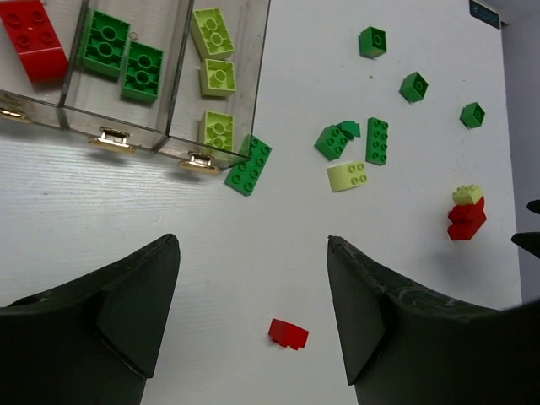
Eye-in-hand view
If the picture were rotated 90 degrees clockwise, would the green brick at (242,177) appear above or below the yellow-green lego at (346,176)?
above
If I put my fingers on the right side of the yellow-green lego at (346,176), from the camera's view, are they between the yellow-green lego at (346,176) and the green brick at (242,177)?
no
With image rows numbered from the top starting at zero, is the row number of the green brick at (242,177) larger than that of the red lego at (288,335)?
no
When handing tools across in bottom-to-top image order, which of the red lego at (288,335) or the yellow-green lego at (346,176) passes over last?
the yellow-green lego
